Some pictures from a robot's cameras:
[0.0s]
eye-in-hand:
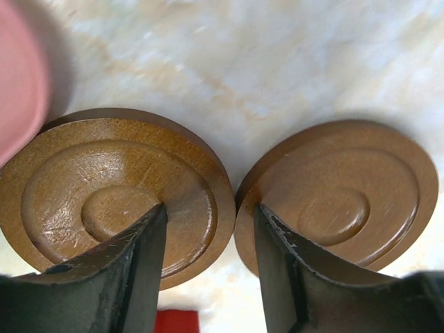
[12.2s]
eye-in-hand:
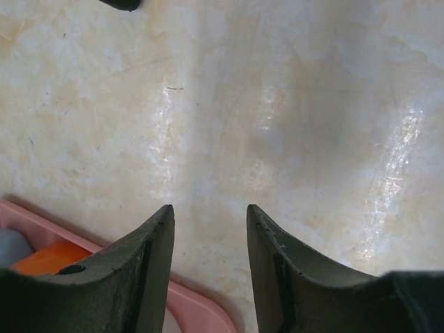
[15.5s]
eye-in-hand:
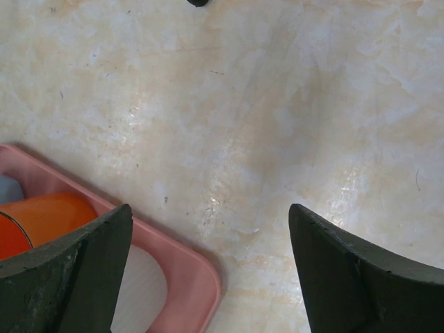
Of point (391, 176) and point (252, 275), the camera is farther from point (252, 275).
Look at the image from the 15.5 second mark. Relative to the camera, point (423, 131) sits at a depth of 23.0 cm.
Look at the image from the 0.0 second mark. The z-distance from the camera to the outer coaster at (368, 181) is 15.5 cm.
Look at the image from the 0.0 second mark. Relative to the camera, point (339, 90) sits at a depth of 13.4 cm.
